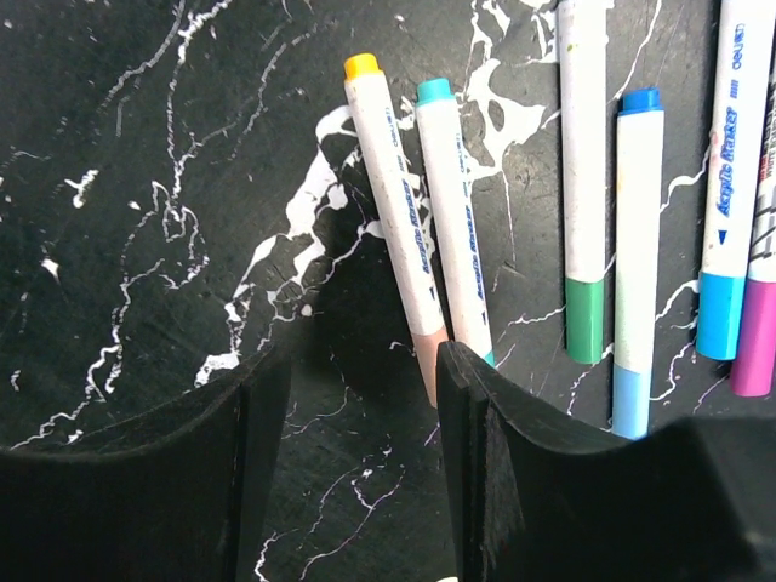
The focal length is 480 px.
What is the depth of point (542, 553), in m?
0.064
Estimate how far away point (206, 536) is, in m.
0.075
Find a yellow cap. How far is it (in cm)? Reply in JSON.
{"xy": [359, 66], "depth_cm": 14.5}
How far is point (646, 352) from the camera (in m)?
0.164
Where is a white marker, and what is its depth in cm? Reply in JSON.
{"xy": [367, 93], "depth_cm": 14.6}
